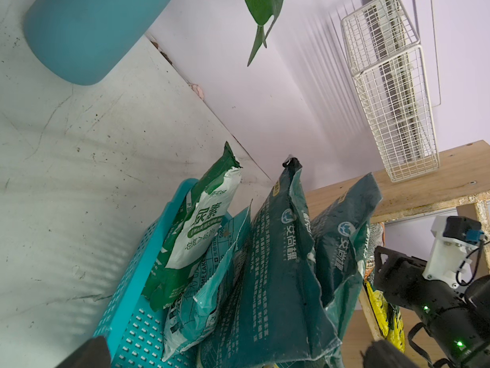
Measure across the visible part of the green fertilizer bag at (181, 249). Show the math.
Actual size ≈ 20.9 cm
Endpoints: (150, 306), (233, 155)
Size in pixels = √((233 - 150)² + (306 - 155)²) = 172 px
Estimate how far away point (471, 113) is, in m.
0.589
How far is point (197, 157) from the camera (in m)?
0.547
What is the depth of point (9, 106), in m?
0.294
